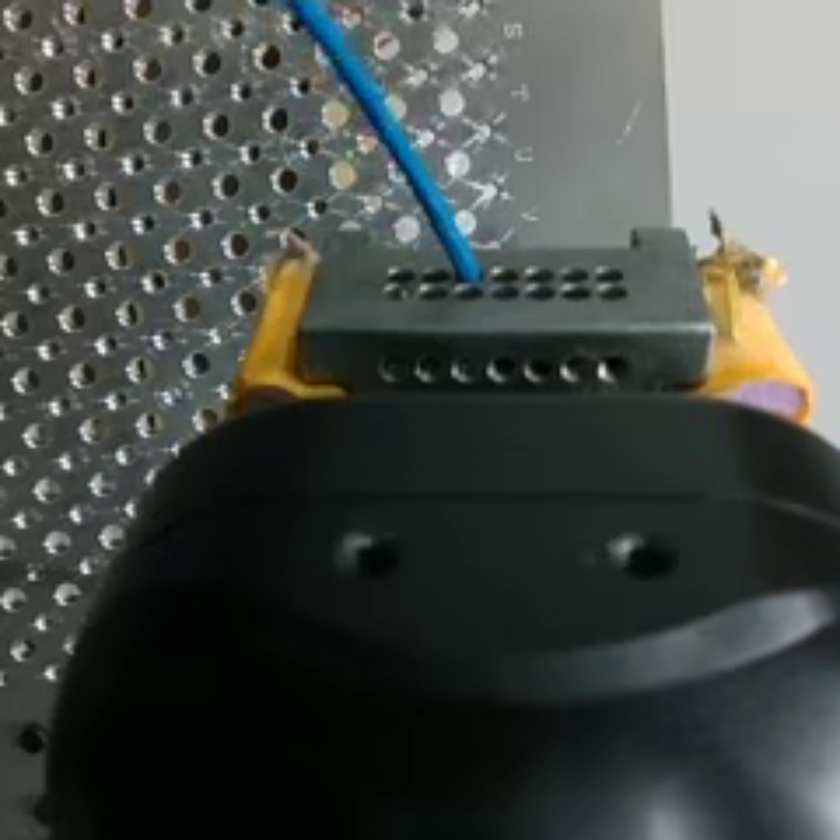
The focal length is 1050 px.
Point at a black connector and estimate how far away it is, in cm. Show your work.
Position in the image: (505, 323)
Edges: (306, 309), (708, 309)
Size in pixels = 708 - 306 = 402 px
Real size ≈ 4.6 cm
Distance from the camera = focal length × real size / size in pixels = 1050 × 4.6 / 402 = 12.0 cm
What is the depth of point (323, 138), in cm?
35.9
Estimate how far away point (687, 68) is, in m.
0.360
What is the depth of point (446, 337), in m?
0.118
